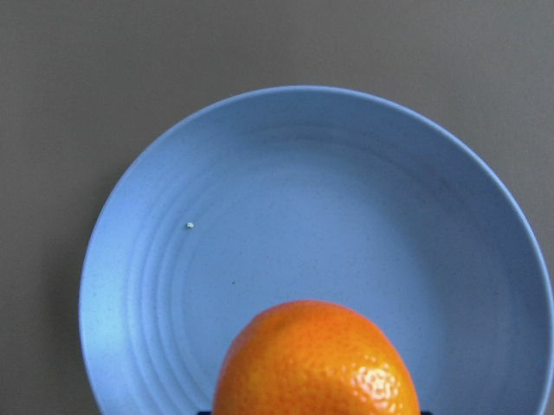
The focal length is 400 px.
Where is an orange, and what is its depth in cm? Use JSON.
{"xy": [316, 364], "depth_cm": 11.5}
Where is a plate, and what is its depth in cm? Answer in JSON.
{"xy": [303, 198], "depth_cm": 21.7}
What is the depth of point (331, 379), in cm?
11.3
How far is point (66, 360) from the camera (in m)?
0.25
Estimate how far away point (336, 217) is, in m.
0.21
